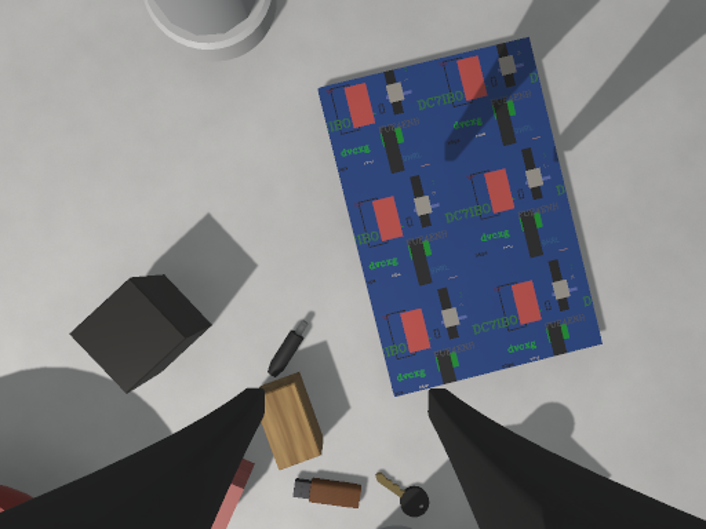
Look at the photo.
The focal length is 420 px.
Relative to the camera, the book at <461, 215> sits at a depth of 30.1 centimeters.
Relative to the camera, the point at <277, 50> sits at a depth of 30.7 centimeters.
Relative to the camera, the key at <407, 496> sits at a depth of 31.0 centimeters.
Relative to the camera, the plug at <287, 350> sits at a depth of 29.8 centimeters.
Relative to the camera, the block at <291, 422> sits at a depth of 28.2 centimeters.
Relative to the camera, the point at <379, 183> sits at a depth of 29.9 centimeters.
